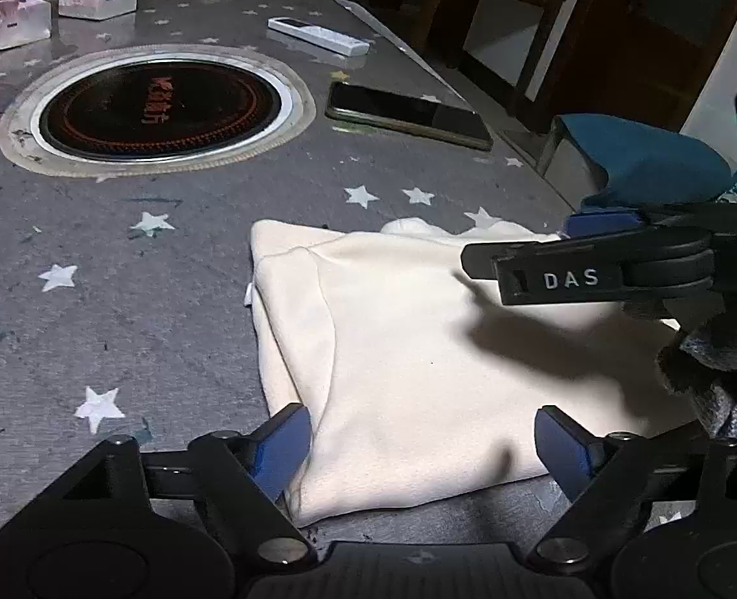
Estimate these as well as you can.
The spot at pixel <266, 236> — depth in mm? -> Depth: 265 mm.
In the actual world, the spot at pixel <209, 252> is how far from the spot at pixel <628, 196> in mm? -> Just about 1142 mm.
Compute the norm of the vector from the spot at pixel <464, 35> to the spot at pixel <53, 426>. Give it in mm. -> Somewhere around 3285 mm.
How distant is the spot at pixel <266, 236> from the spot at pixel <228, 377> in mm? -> Looks like 89 mm.
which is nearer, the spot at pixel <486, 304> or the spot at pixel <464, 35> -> The spot at pixel <486, 304> is closer to the camera.
